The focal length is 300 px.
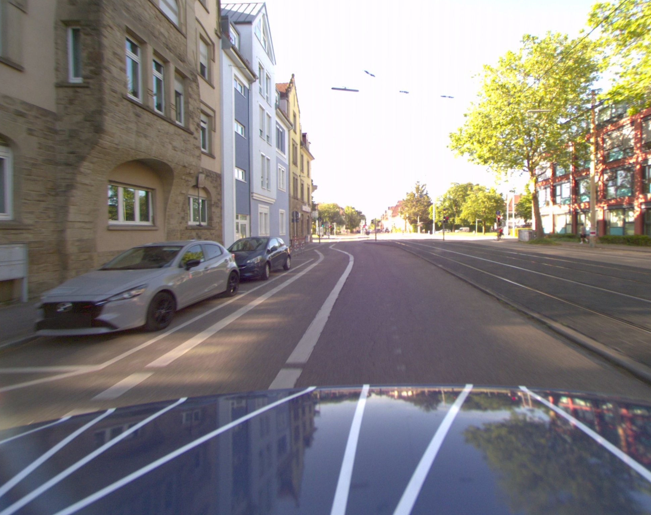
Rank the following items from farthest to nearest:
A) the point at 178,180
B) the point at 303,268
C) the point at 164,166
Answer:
the point at 303,268
the point at 178,180
the point at 164,166

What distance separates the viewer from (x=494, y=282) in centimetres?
759

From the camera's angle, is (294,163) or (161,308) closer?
(161,308)

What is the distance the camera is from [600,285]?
21.8 feet

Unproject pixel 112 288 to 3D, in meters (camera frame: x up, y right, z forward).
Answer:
(-0.46, -3.34, 5.43)

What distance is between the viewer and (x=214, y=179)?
16.2 meters

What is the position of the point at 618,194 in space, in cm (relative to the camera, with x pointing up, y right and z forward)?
(523, 2458, 2210)

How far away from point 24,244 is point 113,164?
9.07ft

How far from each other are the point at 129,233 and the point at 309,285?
601 cm

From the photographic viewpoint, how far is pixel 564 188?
101ft

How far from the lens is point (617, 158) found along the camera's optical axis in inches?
854

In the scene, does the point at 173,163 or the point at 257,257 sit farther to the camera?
the point at 173,163

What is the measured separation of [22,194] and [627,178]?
3652 centimetres

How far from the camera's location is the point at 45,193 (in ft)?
27.6

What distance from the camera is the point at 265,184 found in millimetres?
22393

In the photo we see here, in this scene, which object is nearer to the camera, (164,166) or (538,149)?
(164,166)

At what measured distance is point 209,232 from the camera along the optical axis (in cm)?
1582

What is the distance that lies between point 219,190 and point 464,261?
1278 centimetres

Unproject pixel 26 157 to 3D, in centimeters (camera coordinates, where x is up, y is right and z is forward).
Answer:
(235, -684, 793)

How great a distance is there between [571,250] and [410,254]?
37.1 ft

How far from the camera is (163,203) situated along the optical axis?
1213cm

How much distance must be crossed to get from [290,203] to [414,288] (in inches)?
917

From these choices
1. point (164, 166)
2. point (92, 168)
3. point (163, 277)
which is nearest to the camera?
point (163, 277)
